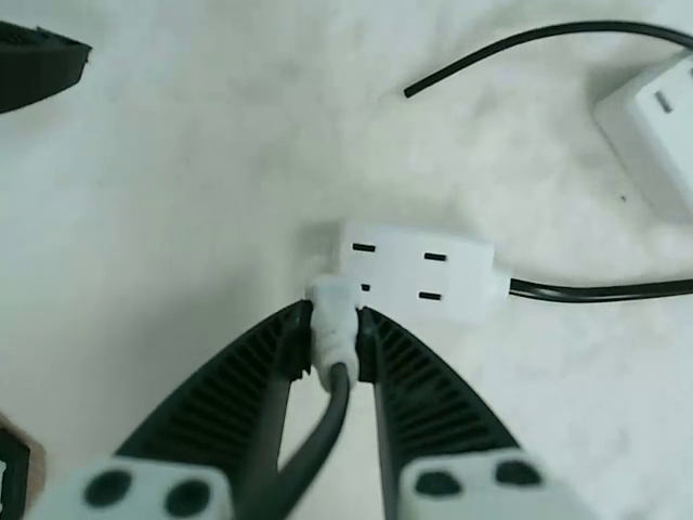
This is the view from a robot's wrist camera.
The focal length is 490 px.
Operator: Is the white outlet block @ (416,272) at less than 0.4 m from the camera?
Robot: Yes.
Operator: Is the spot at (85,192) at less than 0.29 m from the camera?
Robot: Yes.
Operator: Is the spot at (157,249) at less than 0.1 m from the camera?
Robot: No.
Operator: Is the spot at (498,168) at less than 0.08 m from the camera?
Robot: No.
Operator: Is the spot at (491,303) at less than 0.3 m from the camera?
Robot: Yes.
